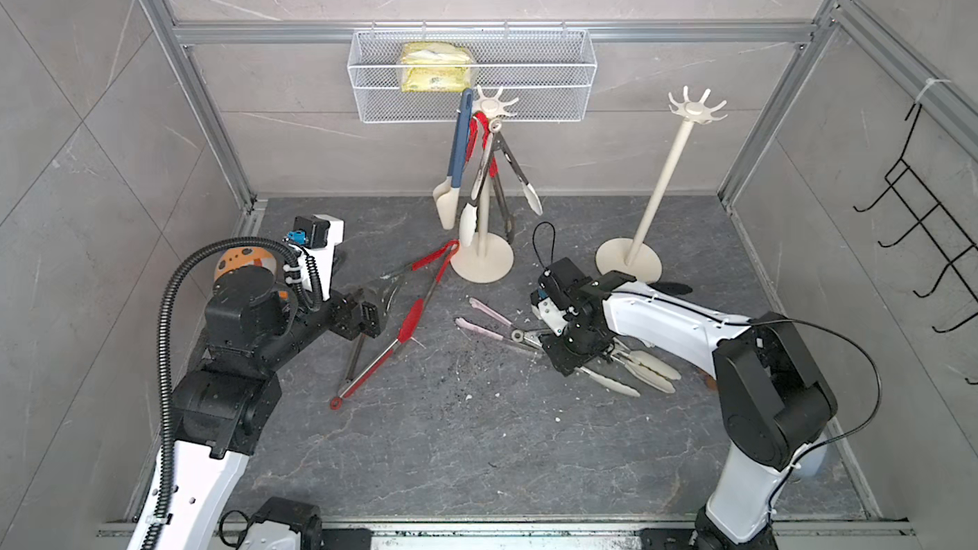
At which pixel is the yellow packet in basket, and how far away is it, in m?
(418, 52), 0.856 m
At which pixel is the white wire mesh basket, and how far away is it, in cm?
(423, 75), 87.3 cm
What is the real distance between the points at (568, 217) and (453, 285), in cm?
33.4
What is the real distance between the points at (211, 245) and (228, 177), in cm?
79.1
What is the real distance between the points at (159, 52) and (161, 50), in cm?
0.5
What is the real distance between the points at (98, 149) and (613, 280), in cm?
79.8
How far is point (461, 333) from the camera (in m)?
0.998
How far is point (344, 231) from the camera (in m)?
0.572
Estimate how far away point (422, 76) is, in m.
0.873
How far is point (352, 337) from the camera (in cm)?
58.9
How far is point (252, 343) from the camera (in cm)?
48.1
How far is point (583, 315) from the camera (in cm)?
69.0
